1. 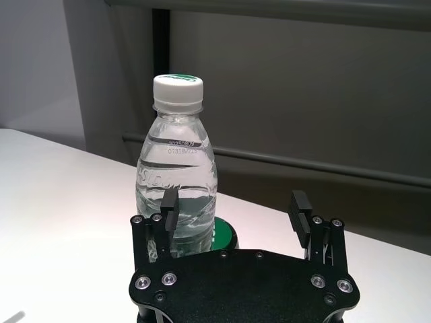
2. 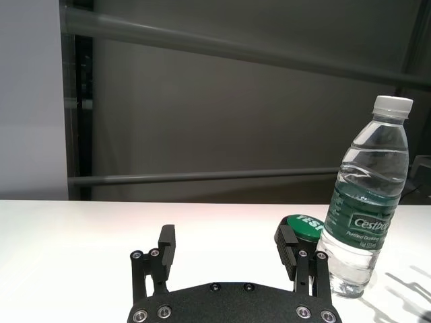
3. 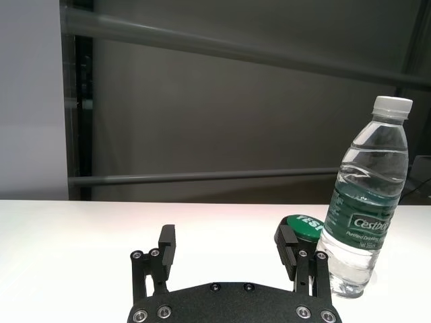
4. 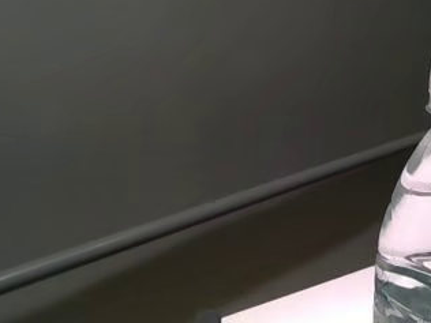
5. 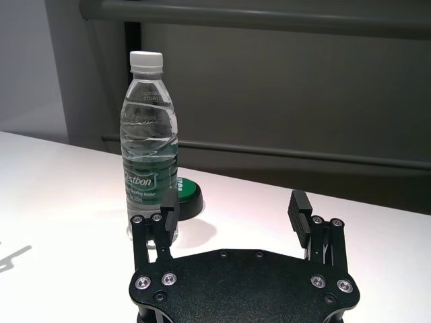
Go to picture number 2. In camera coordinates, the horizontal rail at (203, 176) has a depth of 72.5 cm.
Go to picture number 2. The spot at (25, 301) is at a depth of 23.8 cm.
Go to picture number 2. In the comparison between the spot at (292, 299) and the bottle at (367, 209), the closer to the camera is the spot at (292, 299).
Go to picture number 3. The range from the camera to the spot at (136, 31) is 52.6 cm.
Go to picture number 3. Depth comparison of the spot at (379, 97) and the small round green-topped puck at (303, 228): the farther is the small round green-topped puck at (303, 228).
